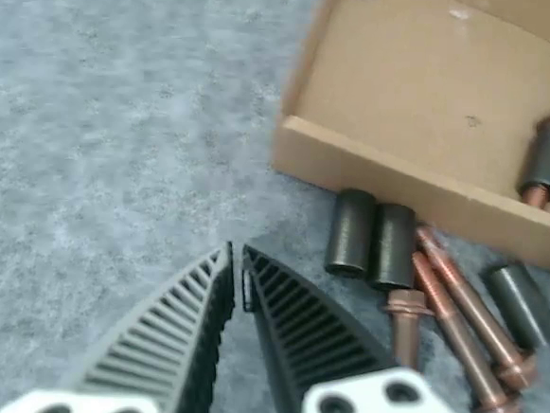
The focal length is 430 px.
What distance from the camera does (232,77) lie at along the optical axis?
0.695 feet

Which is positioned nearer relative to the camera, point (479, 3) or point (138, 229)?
point (138, 229)

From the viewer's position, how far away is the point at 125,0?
219mm

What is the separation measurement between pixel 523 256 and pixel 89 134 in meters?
0.201

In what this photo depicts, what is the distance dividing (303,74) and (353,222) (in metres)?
0.073

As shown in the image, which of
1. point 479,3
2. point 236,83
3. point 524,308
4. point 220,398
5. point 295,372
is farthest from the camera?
point 479,3

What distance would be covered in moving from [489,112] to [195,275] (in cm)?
18.9

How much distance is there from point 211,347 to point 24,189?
12.3 cm

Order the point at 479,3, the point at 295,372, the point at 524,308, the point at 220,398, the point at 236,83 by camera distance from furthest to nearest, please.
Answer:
the point at 479,3 > the point at 236,83 > the point at 524,308 > the point at 220,398 > the point at 295,372

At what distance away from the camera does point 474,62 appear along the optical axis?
0.237 m

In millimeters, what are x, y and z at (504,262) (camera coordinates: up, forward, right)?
(-26, 197, 106)

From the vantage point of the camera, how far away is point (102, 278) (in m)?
0.167

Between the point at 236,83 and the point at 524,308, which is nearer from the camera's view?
the point at 524,308

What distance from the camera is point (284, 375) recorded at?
0.083 m

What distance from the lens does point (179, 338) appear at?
91 mm

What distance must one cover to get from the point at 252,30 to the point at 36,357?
0.178 metres

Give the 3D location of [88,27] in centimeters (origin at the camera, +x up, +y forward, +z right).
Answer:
(8.7, 21.0, -9.1)

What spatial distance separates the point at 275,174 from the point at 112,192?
0.231 feet

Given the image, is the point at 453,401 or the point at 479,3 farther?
the point at 479,3

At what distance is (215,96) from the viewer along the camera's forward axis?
20.6 centimetres

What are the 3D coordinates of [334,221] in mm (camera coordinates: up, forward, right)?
(-6, 181, 25)

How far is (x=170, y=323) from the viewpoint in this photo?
9.7 centimetres

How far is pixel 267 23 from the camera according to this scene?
0.750 ft
